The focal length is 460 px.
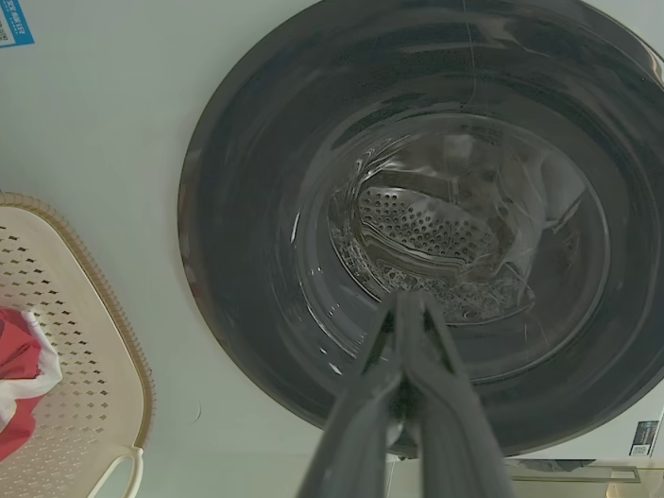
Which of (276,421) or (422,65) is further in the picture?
(276,421)

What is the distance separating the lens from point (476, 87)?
0.361m

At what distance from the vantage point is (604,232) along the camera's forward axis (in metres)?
0.376

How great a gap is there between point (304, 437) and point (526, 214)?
37.7 cm

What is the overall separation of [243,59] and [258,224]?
0.136 metres

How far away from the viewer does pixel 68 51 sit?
411mm

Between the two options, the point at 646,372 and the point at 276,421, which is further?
the point at 276,421

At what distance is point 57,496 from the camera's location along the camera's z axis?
0.469 metres

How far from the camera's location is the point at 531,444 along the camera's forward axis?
480mm

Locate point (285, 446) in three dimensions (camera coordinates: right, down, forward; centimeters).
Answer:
(-6.0, 25.4, 58.5)

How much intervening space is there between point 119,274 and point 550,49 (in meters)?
0.445

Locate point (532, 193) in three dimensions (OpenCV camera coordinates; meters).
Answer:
(0.181, -0.052, 0.402)

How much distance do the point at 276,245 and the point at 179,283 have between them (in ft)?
0.370

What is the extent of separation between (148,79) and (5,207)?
153 mm

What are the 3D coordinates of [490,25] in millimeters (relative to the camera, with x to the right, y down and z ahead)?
(114, -161, 329)

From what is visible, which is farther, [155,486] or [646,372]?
[155,486]

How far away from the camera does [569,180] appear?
0.375 metres

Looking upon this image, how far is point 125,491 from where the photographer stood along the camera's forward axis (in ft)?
1.571

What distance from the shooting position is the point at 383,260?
499mm

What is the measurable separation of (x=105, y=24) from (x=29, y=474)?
435 mm

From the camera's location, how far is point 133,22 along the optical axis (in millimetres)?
392
